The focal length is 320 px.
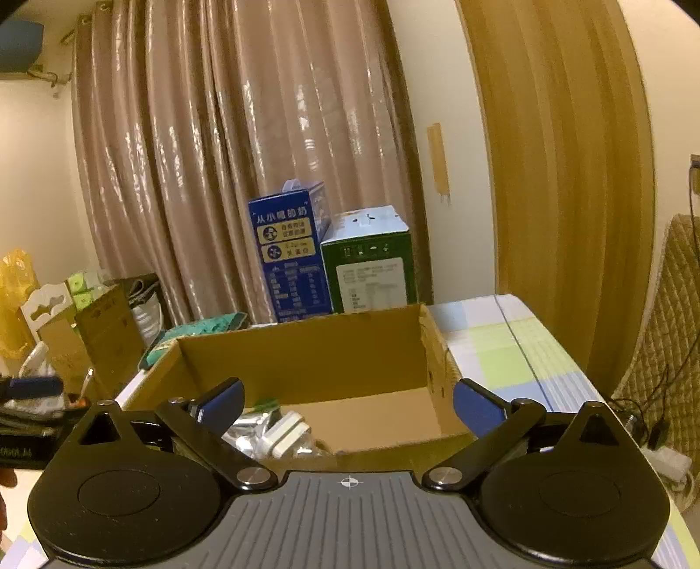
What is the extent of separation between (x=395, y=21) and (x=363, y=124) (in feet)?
1.619

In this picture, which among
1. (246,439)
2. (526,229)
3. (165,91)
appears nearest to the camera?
(246,439)

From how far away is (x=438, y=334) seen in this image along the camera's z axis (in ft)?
1.016

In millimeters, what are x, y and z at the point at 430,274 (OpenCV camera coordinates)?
(373, -120, 1430)

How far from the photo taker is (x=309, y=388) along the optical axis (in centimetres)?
42.5

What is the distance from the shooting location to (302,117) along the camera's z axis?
1.240 metres

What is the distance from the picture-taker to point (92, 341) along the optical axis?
0.914 metres

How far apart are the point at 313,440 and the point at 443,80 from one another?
82.2 cm

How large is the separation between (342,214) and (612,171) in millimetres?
624

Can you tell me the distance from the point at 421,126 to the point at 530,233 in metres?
0.684

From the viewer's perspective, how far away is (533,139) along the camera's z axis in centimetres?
50.7

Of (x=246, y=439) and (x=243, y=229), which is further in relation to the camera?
(x=243, y=229)

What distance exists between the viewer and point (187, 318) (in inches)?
61.13

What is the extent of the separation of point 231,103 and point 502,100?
1.194 metres

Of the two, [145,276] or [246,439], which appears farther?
[145,276]

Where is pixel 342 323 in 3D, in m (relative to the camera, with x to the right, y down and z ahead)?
(-0.006, 0.026, 0.385)

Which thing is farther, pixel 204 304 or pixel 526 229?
pixel 204 304

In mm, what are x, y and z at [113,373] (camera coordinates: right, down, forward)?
(-903, 278, 1009)

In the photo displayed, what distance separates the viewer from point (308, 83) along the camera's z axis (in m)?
1.175

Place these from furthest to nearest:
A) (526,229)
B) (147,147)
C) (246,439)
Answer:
1. (147,147)
2. (526,229)
3. (246,439)

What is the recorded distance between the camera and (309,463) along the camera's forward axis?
0.645 feet

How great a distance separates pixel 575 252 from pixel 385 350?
516 millimetres

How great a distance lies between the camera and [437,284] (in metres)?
1.304
